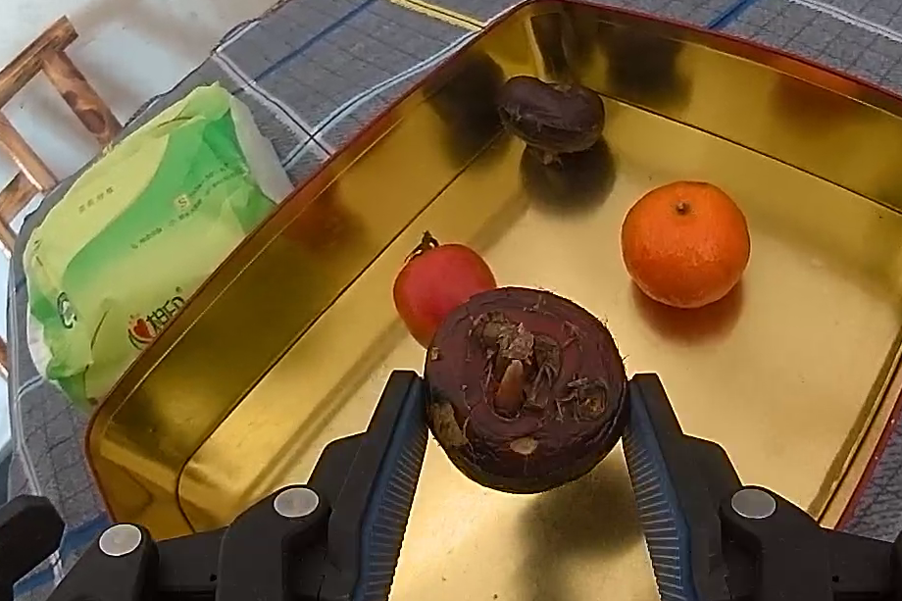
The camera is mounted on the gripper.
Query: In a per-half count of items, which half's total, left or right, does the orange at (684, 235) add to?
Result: Right.
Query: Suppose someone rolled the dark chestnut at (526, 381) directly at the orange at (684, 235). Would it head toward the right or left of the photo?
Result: Right.
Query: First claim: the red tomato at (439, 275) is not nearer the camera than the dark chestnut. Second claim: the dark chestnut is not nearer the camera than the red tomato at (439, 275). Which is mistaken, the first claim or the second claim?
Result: The second claim.
